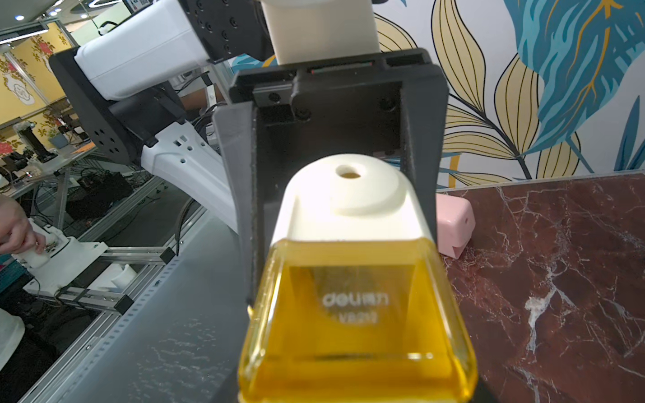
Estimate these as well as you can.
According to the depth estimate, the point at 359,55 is 0.14 meters from the camera.
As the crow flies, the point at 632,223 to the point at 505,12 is 0.33 meters.
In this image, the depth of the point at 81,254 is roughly 0.91 meters.
